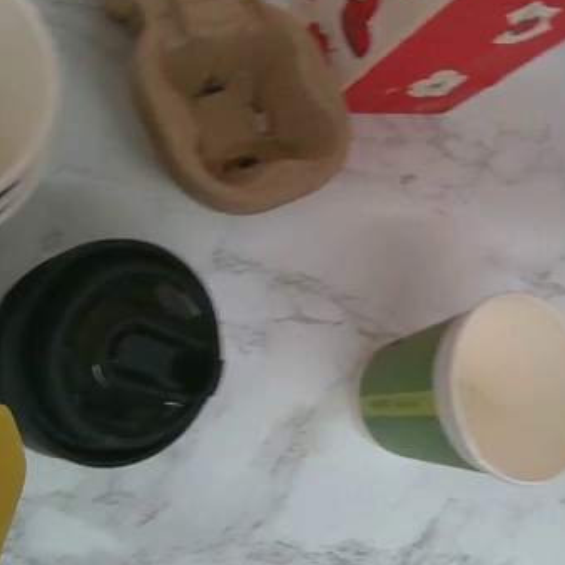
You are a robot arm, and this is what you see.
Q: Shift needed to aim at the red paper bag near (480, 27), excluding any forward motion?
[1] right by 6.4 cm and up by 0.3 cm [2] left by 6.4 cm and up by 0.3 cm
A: [1]
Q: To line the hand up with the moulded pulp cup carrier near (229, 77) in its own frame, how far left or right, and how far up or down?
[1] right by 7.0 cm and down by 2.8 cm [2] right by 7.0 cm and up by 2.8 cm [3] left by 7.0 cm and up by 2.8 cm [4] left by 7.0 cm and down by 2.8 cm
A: [4]
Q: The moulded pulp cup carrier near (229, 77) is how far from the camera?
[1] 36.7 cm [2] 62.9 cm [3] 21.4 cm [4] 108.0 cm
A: [1]
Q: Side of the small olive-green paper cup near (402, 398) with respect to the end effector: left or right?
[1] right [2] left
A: [1]
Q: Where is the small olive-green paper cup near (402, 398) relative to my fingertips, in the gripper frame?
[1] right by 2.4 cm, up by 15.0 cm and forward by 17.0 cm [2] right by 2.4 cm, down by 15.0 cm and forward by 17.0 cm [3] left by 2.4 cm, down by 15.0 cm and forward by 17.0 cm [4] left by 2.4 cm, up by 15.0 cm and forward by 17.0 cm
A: [2]
